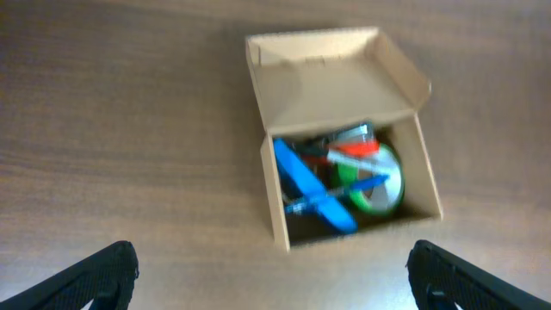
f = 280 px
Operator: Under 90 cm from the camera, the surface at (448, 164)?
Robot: yes
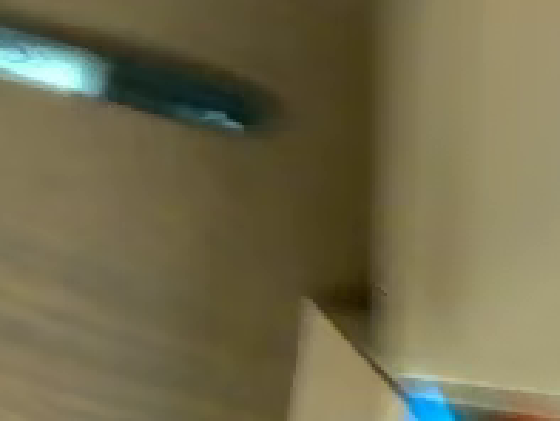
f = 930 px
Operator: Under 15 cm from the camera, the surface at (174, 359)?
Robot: no
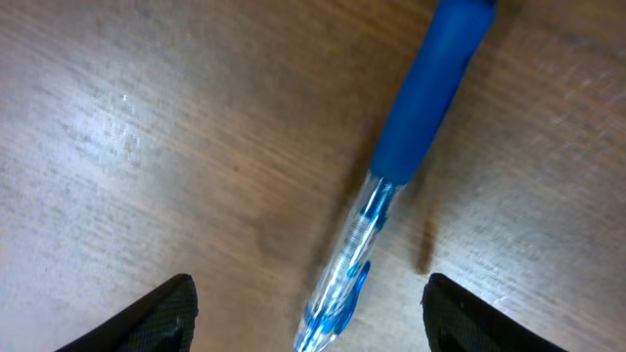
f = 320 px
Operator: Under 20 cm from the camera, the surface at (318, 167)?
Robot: yes
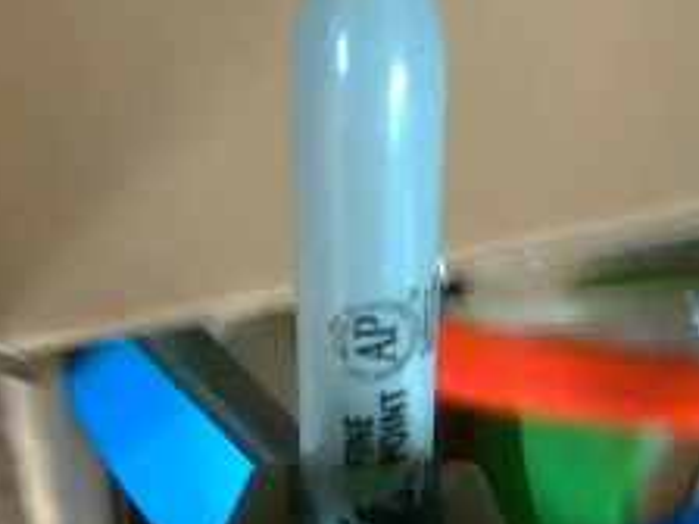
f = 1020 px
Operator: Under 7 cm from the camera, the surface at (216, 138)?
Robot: no
